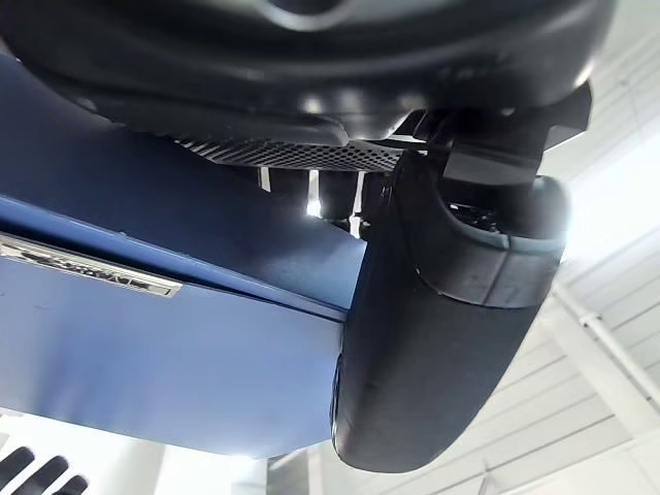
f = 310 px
**Camera distance of point (104, 199)?**
6.4 centimeters

**Camera distance of point (174, 406)?**
12.3 centimeters

**Camera distance of point (275, 312)?**
8.5 centimeters

